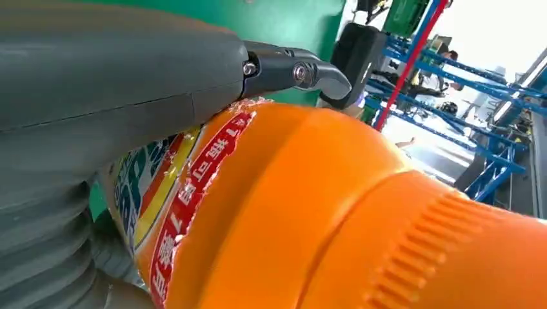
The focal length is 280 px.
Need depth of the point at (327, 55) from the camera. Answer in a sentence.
From the viewpoint of this photo, the point at (327, 55) is 0.835 meters away.
